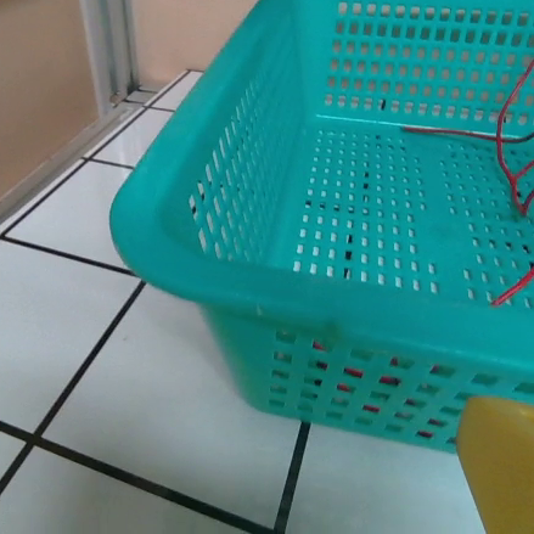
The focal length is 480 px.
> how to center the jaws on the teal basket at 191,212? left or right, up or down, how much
The horizontal and vertical correction to target the teal basket at 191,212 is 0.3in to the left and 0.5in up.
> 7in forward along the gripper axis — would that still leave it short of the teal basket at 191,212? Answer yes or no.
no
